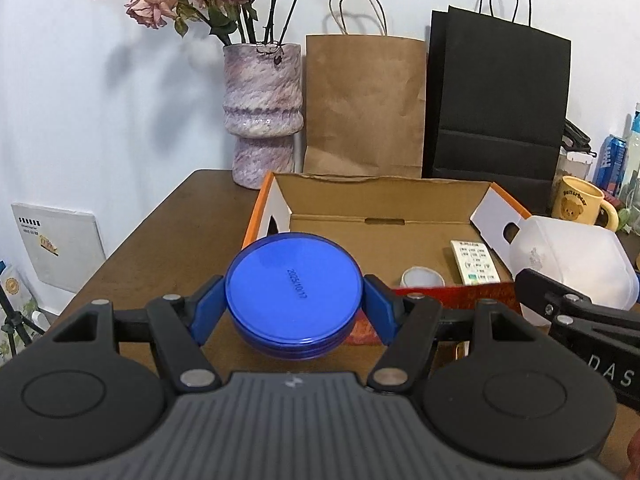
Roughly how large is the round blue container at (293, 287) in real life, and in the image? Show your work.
Actual size ~ 5.8 cm
Edges: (226, 296), (361, 296)
Size in pixels = 361 - 226 = 135 px
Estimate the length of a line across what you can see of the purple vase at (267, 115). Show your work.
Actual size ~ 12.4 cm
Edges: (224, 117), (301, 115)
Size in pixels = sqrt((301 - 224)**2 + (117 - 115)**2) = 77 px
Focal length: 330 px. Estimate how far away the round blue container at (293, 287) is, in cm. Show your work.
Distance from the camera = focal length * actual size / size in pixels = 330 * 5.8 / 135 = 14.2 cm
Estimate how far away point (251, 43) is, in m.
0.45
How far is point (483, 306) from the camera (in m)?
0.09
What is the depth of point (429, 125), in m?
0.51
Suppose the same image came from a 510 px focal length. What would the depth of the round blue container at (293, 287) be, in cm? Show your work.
Distance from the camera = focal length * actual size / size in pixels = 510 * 5.8 / 135 = 21.9 cm
